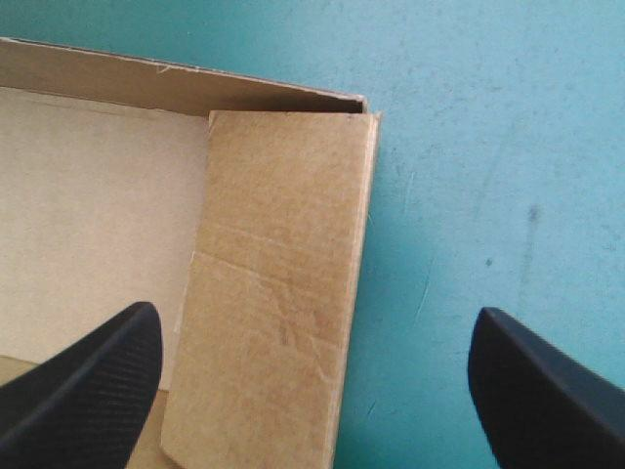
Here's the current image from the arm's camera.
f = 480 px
- How far to go forward till I'm level with the box @ (101, 185)? Round it.
- Estimated 8 in.
- need to line the fingers up with the box @ (101, 185), which way, left or right?
- Should be left.
